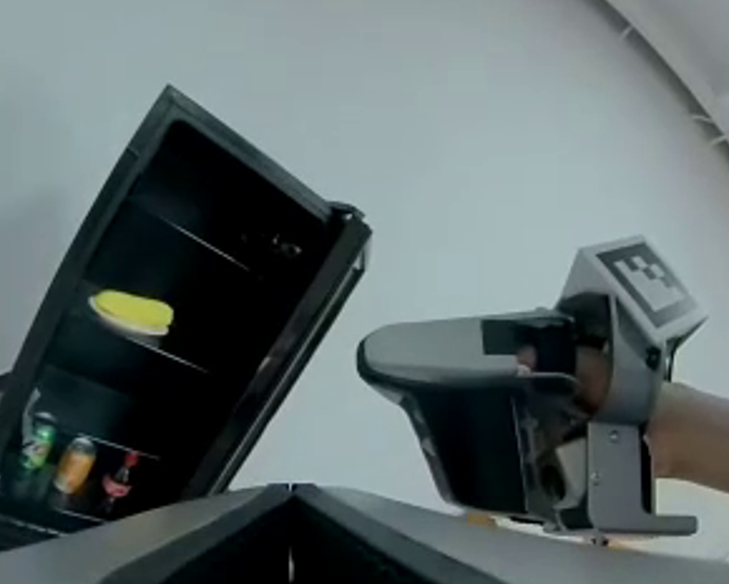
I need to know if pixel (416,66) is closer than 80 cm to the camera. no
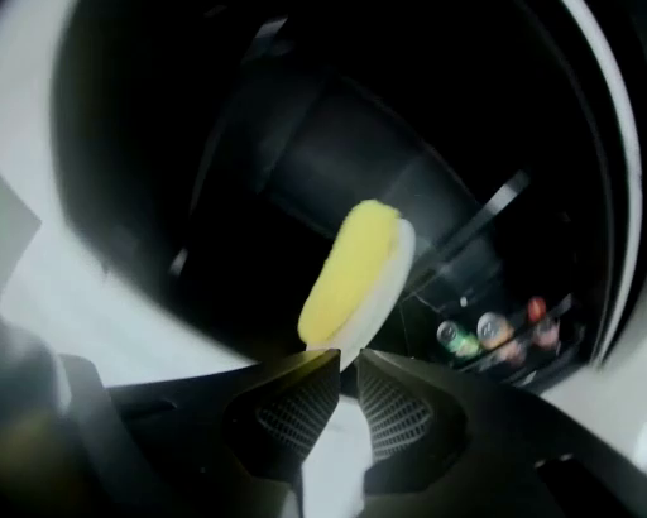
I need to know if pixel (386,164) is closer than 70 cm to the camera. yes
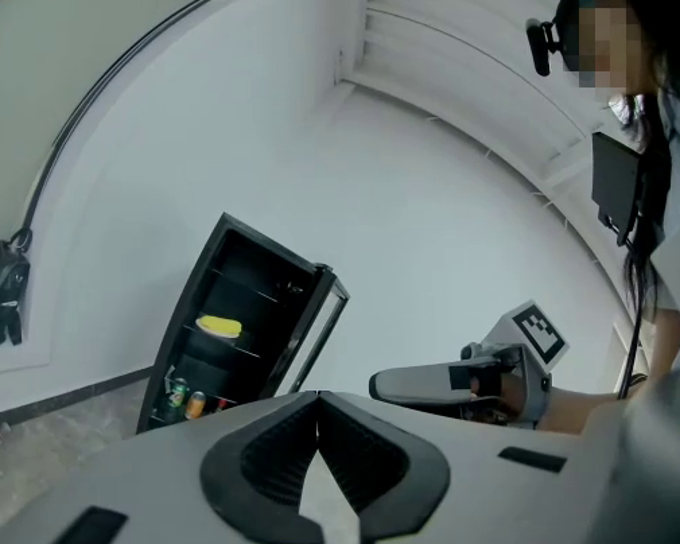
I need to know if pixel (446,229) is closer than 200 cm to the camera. yes
